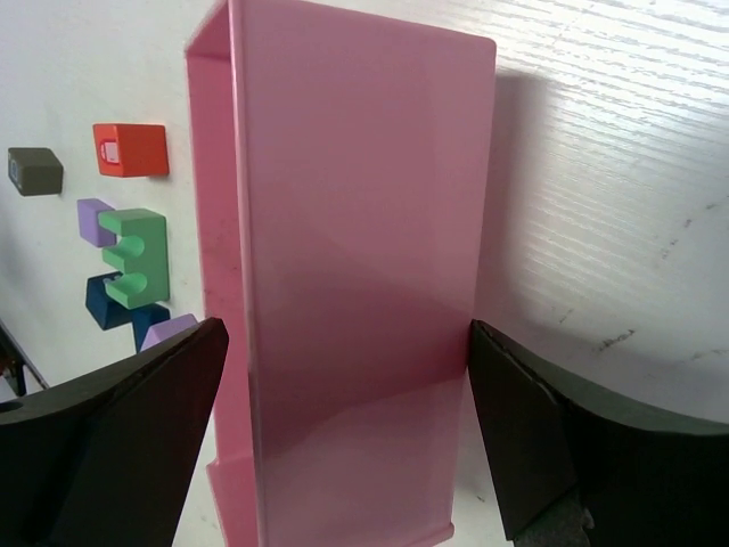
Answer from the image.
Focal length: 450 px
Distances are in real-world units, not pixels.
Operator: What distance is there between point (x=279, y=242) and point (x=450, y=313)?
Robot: 5.8 centimetres
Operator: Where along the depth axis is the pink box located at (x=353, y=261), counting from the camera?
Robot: 11.7 centimetres
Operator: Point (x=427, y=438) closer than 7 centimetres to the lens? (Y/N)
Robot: N
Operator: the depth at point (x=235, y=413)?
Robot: 19.6 centimetres
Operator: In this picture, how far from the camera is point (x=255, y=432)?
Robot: 11.8 centimetres
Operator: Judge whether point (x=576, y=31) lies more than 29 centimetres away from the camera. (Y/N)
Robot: N
